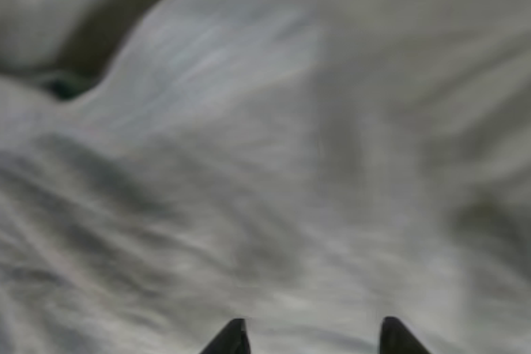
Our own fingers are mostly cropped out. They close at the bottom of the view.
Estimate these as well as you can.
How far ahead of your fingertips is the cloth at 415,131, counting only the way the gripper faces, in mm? Something like 39 millimeters.
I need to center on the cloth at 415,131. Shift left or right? From what I can see, right.
